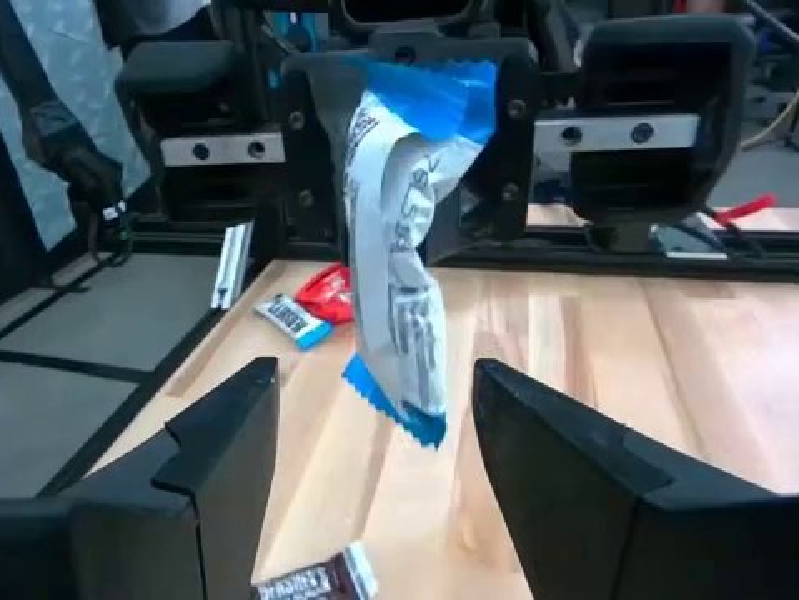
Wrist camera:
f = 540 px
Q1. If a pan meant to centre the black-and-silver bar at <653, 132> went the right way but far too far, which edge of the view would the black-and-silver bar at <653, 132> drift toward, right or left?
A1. Left.

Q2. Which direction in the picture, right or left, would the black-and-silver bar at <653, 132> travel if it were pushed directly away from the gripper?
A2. Right.

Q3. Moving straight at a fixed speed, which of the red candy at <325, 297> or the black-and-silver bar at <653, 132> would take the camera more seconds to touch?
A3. The red candy.

